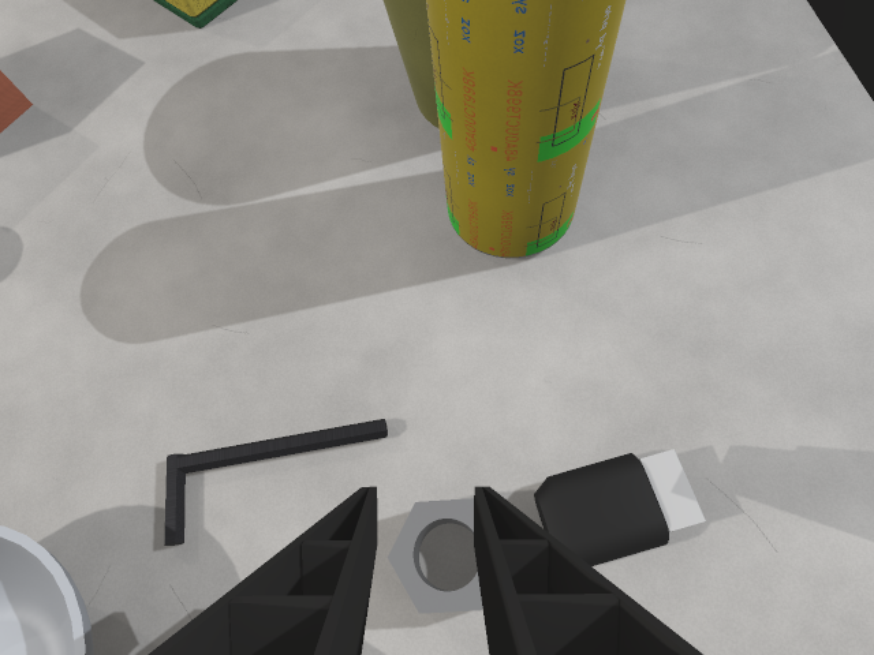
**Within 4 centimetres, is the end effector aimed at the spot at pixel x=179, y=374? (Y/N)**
N.

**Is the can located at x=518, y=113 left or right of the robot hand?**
Right.

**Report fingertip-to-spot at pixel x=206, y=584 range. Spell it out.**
Twelve centimetres.

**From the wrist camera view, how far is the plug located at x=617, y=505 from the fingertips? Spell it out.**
Nine centimetres.

